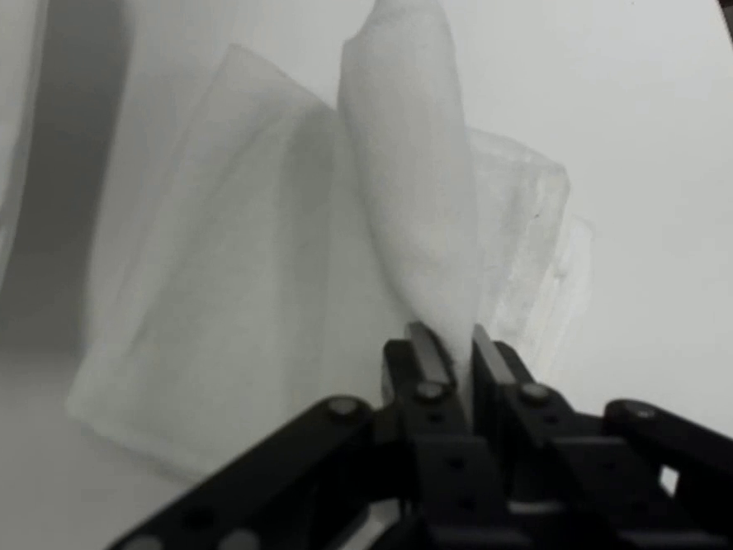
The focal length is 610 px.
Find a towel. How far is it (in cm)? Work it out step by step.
Location: (304, 250)
Edge pixels: (119, 292), (542, 156)
Apparent size = √((542 - 119)² + (292 - 156)²) = 444 px
Real size ≈ 18.3 cm
Depth = focal length · real size / apparent size = 610 · 18.3 / 444 = 25.1 cm
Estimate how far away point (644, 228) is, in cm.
29.8
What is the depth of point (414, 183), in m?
0.16
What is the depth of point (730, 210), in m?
0.31
